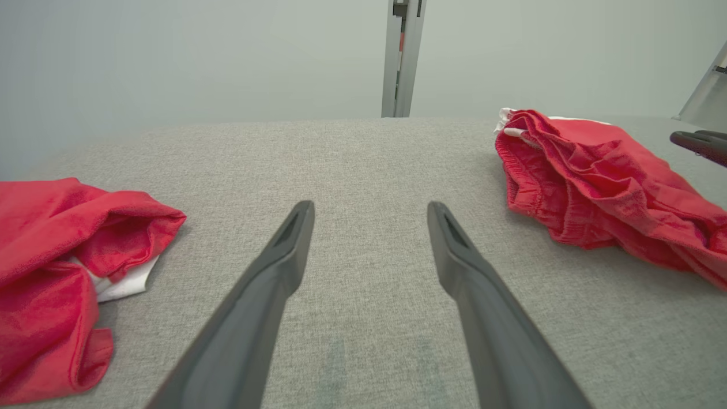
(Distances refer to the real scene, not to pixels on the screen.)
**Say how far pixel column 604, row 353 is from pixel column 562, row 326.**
0.025 m

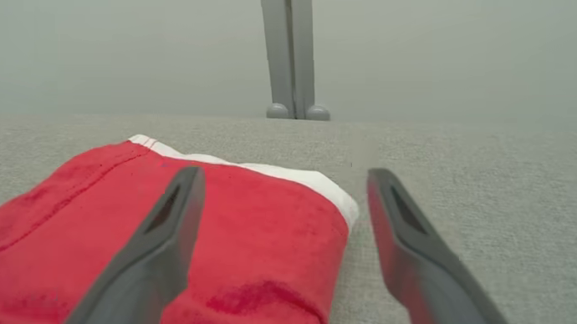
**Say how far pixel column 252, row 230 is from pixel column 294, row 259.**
0.025 m

